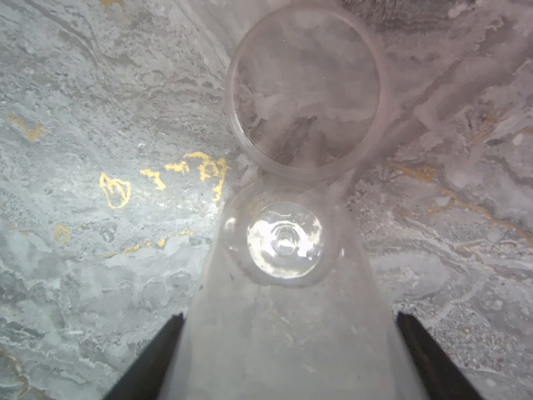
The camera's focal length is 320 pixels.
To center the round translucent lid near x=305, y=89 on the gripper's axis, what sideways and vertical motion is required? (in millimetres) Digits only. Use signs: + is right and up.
6, 49
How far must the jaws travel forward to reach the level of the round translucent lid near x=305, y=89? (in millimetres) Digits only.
72
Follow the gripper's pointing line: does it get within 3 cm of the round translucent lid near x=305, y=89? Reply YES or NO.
NO
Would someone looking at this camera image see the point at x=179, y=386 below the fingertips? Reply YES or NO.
YES
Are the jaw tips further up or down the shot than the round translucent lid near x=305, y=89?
down
